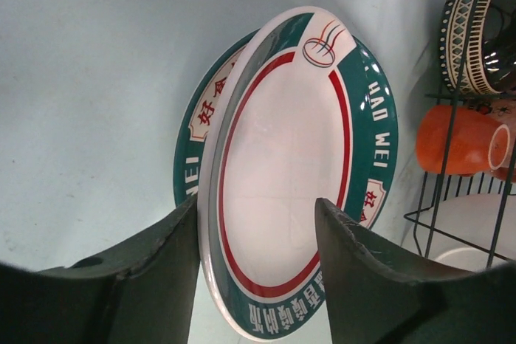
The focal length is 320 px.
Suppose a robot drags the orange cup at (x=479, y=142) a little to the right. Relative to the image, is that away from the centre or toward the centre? away from the centre
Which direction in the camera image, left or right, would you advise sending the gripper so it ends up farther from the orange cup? left
